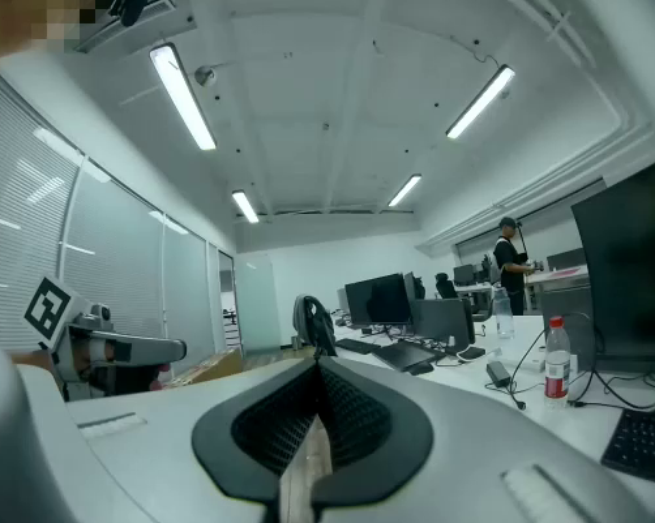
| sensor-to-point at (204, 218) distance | 300 centimeters. |
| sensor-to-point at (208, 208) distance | 317 centimeters. |
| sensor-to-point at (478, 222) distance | 347 centimeters. |
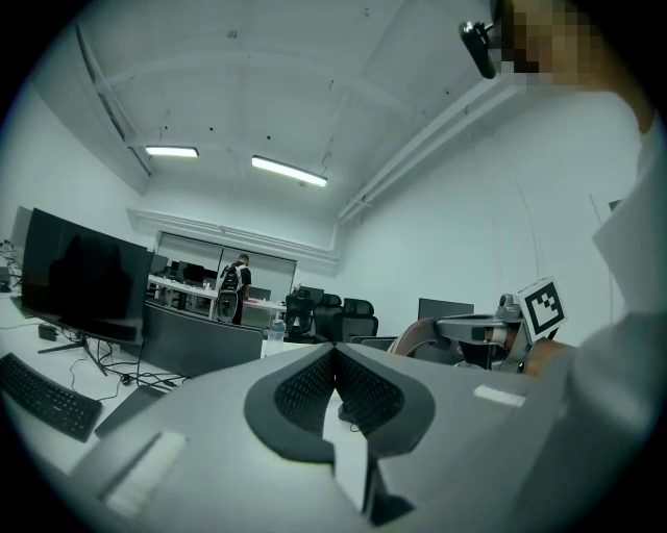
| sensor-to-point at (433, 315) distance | 64 centimeters. |
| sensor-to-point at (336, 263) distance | 390 centimeters. |
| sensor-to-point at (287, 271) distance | 365 centimeters. |
